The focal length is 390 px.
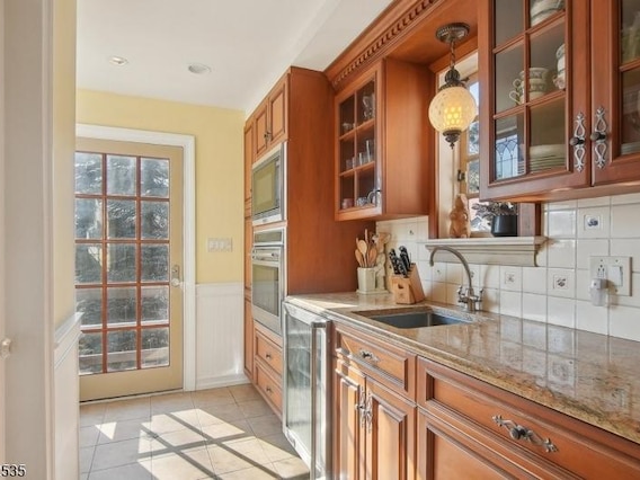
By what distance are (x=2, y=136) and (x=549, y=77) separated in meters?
1.71

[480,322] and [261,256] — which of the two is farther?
[261,256]

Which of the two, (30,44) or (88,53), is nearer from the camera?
(30,44)

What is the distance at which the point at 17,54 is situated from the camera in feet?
3.99

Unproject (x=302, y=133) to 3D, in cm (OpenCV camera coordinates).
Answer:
(-11, -69, 251)

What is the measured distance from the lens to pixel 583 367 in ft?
3.26

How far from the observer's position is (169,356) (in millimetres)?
3349

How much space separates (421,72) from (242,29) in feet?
3.47

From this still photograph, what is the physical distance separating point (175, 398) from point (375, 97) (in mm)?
2761

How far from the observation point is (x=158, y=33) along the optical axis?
90.5 inches

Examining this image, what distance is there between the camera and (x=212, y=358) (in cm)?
343

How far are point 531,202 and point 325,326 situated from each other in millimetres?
1056

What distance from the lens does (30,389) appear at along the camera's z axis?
1242mm

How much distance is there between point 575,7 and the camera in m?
1.11

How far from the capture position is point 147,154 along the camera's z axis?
10.8 feet

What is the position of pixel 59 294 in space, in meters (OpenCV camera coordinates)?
(-1.04, 0.22, 1.56)

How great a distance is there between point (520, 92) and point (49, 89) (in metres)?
1.56

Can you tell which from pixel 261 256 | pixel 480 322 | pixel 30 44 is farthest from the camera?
pixel 261 256

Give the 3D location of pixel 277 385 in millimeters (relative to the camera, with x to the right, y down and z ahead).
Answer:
(-286, 988, 2639)

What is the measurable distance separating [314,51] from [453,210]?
1.21m

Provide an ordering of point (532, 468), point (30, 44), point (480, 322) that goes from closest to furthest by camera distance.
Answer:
point (532, 468) < point (30, 44) < point (480, 322)

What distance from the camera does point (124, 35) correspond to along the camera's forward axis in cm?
233

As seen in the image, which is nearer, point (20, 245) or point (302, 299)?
point (20, 245)
